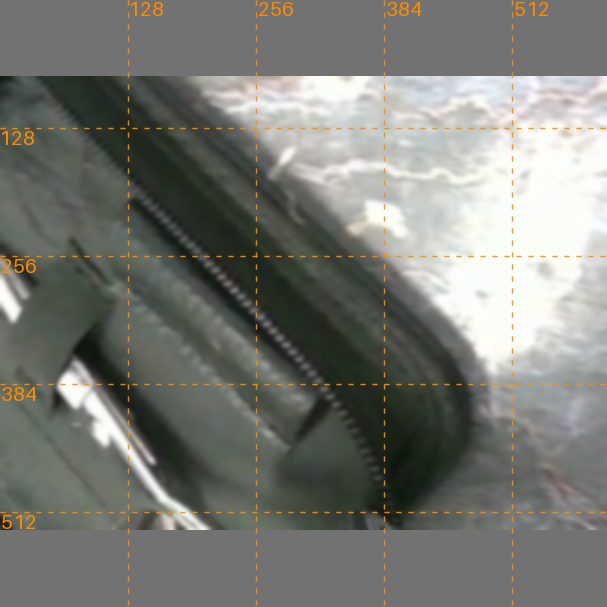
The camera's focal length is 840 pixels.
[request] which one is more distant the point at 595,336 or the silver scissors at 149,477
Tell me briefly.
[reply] I'd go with the silver scissors at 149,477.
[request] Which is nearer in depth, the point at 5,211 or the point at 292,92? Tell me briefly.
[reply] The point at 292,92, by the look of it.
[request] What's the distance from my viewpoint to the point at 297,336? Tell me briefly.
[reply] 0.141 m from the camera.
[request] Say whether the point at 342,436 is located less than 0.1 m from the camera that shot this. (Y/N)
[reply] N
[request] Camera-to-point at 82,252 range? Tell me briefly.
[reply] That's 0.175 m.
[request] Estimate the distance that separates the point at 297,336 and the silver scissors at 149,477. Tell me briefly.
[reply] Roughly 0.050 m.
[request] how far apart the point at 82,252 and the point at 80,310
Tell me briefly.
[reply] Best guess: 0.012 m.
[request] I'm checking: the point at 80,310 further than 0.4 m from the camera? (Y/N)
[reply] N
